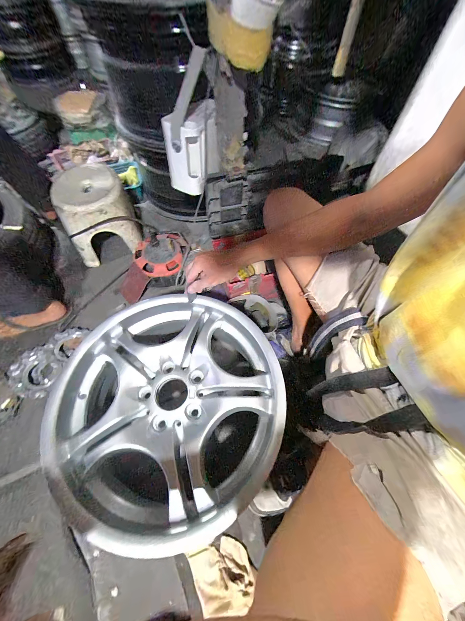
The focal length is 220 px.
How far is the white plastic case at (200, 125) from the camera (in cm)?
57.5
